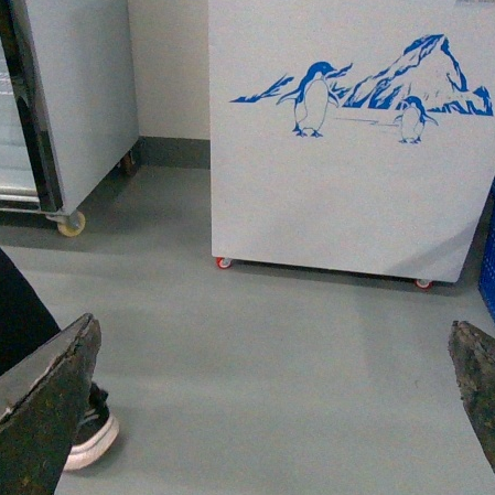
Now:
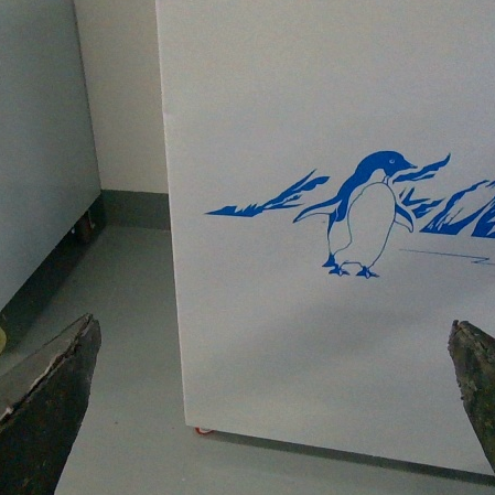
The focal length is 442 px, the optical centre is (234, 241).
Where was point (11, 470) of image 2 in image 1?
on the gripper
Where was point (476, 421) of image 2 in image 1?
on the gripper
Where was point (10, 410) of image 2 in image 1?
on the gripper
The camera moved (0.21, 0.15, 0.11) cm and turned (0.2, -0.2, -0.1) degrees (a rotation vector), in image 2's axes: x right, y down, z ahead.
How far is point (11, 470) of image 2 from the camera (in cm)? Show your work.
Match in image 1: it moves with the camera, so can't triangulate
Depth by eye ≈ 6.8 cm
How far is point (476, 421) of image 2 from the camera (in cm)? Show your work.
Match in image 1: it moves with the camera, so can't triangulate
Depth by eye ≈ 8.9 cm
